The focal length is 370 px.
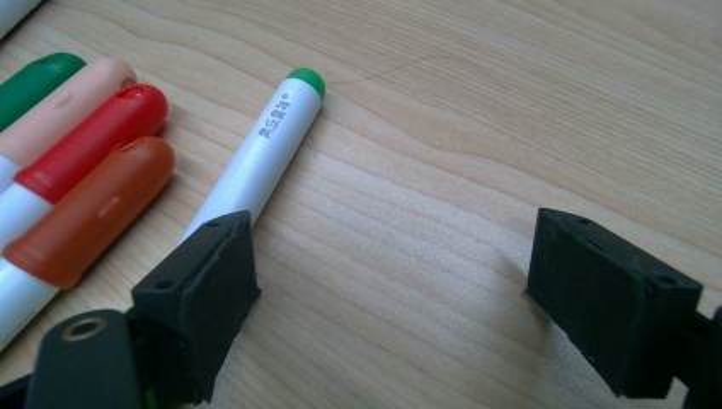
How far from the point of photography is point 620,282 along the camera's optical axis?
0.203 ft

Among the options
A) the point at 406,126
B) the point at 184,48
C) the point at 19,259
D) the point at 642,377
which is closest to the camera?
the point at 642,377

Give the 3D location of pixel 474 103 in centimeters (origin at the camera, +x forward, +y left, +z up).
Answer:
(13.7, -4.2, 3.8)

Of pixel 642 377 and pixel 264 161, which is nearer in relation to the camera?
pixel 642 377

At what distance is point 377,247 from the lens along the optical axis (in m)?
0.109

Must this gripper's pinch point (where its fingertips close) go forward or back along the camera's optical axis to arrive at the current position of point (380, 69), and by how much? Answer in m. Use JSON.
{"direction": "forward", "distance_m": 0.033}

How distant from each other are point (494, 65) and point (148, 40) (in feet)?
0.468

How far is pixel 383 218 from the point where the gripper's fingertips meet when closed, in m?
0.003

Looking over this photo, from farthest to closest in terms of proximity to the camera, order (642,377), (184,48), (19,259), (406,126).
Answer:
(184,48), (406,126), (19,259), (642,377)

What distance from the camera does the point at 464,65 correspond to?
0.146 metres

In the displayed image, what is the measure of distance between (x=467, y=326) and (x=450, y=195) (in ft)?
0.133

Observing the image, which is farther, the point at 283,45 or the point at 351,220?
the point at 283,45

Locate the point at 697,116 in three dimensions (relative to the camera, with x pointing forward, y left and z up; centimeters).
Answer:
(13.3, -12.2, 3.2)

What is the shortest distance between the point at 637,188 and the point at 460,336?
3.08 inches

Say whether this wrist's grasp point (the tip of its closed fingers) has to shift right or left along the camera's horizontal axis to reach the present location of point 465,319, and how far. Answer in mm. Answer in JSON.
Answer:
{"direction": "right", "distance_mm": 19}

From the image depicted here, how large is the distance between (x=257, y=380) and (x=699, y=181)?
148mm

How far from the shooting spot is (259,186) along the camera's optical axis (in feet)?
0.344

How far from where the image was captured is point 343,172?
0.399 feet

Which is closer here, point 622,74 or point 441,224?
point 441,224

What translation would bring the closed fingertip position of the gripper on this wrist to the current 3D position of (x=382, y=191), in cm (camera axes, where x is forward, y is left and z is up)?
(0.6, 0.2, 1.1)

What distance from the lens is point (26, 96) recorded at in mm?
114

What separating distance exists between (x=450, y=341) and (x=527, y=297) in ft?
0.083

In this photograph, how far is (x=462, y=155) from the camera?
0.125m

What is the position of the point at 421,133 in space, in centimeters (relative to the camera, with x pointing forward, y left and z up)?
(13.0, -2.1, 2.5)

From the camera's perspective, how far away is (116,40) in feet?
0.506

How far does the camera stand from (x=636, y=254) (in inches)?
2.54

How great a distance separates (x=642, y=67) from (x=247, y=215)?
0.530 ft
